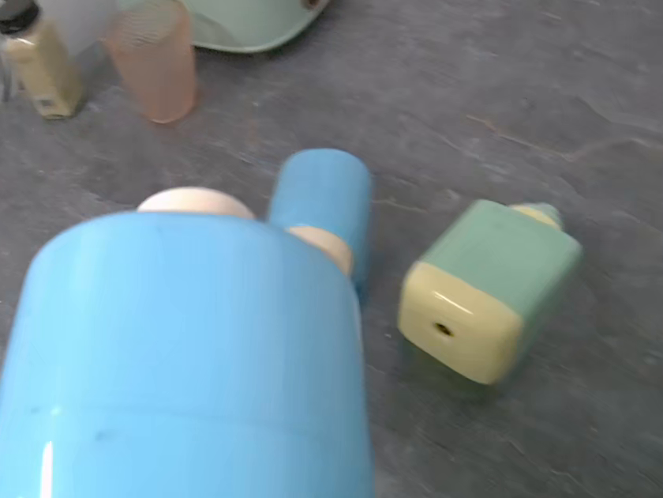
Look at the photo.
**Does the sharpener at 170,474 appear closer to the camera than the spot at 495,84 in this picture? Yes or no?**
Yes.

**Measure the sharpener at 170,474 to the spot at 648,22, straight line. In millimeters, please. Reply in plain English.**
The distance of the sharpener at 170,474 from the spot at 648,22 is about 543 mm.

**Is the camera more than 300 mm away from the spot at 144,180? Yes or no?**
Yes.

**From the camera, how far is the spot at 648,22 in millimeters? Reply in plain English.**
Relative to the camera, the spot at 648,22 sits at a depth of 506 mm.

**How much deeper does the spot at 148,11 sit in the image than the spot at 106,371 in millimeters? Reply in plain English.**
Relative to the camera, the spot at 148,11 is deeper than the spot at 106,371 by 415 mm.

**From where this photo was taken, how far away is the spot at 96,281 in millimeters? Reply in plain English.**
Seen from the camera, the spot at 96,281 lies at a depth of 62 mm.

